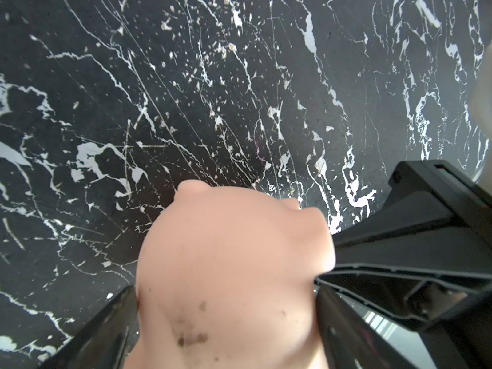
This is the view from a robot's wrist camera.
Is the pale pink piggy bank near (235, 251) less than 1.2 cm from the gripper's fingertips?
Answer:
No.
